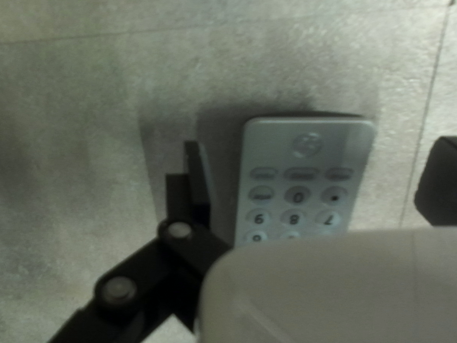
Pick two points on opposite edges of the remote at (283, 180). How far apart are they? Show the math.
Actual size ≈ 4.8 cm
Endpoints: (239, 180), (359, 182)
Apparent size = sqrt((359 - 239)^2 + (182 - 180)^2) = 120 px
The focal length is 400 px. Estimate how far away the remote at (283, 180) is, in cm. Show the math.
Depth = focal length * actual size / apparent size = 400 * 4.8 / 120 = 16.0 cm
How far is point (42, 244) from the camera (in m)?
0.22
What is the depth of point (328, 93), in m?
0.17
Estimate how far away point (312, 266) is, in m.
0.08
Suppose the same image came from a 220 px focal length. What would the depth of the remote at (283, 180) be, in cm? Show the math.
Depth = focal length * actual size / apparent size = 220 * 4.8 / 120 = 8.8 cm
